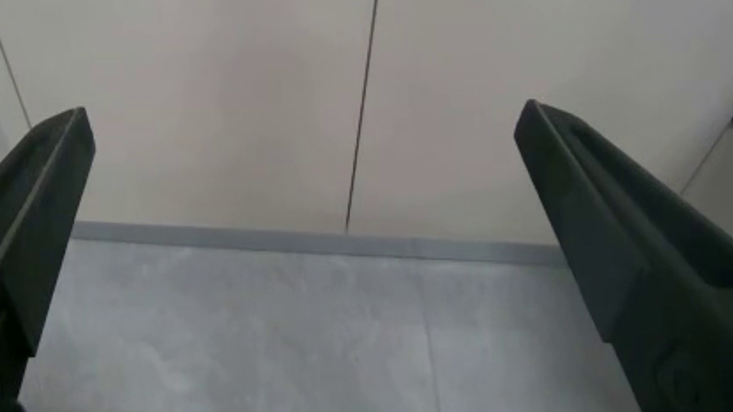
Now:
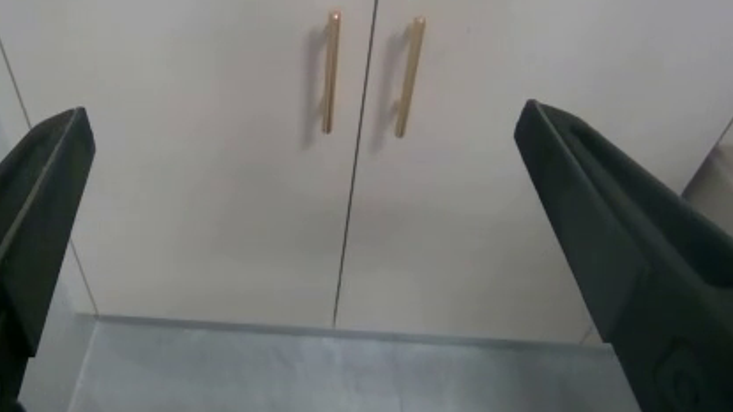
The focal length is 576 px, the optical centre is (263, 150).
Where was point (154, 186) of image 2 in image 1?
[125, 22]
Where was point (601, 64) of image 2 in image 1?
out of view
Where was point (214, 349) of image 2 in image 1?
[205, 269]
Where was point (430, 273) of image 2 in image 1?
[467, 148]
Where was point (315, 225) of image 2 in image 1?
[326, 78]
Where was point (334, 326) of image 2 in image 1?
[347, 231]
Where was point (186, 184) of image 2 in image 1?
[164, 18]
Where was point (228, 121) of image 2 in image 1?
out of view
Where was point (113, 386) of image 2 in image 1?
[85, 309]
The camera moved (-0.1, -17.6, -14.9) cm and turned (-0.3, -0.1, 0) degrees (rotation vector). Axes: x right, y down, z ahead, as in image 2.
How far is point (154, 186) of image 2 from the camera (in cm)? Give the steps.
Same point in image 1: (125, 22)
Lens distortion: small
With the camera's turn undone = (125, 22) rotated by (0.3, 0.1, 0) degrees = (126, 19)
Shift in y = 19 - 186 = -167 px
Pixels from centre = 19 - 150 = -131 px
Depth = (focal length * move down - pixels from centre * move ahead) / shift = (576 * (-17.6) - (-131) * (-14.9)) / (-167) = (-10137.6 - 1951.9) / (-167) = -12089.5 / (-167) = 72.4 cm
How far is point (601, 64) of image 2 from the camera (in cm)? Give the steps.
Same point in image 1: out of view, so can't triangulate
Depth by eye: about 54.6 cm
